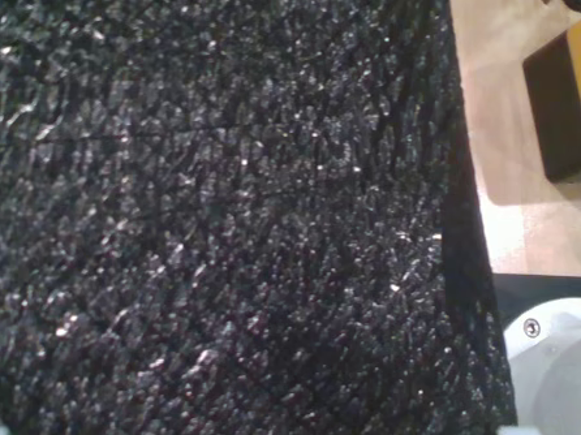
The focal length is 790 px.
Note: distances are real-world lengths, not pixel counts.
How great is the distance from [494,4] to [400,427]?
0.258 metres

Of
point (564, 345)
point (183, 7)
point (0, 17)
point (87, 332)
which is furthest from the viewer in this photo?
point (564, 345)

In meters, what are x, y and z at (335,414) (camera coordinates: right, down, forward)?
(0.014, 0.061, 0.246)

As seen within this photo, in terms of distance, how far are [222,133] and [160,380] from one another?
8.3 centimetres

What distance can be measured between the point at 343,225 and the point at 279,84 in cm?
5.4

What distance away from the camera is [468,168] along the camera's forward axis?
298mm

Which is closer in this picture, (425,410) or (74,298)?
(74,298)

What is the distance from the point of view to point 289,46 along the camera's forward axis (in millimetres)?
281

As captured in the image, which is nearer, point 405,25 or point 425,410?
point 425,410

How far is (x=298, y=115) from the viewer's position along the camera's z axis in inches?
10.78

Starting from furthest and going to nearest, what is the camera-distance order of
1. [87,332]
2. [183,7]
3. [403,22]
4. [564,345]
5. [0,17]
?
1. [564,345]
2. [403,22]
3. [183,7]
4. [0,17]
5. [87,332]

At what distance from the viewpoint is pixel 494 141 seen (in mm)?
406

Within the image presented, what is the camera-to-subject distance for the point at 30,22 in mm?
252

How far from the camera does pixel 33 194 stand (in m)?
0.236

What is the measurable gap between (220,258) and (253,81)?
6.5 cm

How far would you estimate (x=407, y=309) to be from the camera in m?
0.264

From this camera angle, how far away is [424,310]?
26.7 centimetres

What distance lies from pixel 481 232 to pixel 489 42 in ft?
0.530

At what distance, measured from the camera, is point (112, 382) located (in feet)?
0.744

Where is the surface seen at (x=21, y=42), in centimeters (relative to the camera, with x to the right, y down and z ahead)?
(-8.4, -5.5, 24.9)

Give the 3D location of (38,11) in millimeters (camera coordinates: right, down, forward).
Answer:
(-80, -66, 254)

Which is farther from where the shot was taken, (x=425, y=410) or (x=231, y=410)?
(x=425, y=410)

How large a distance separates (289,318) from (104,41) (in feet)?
0.354
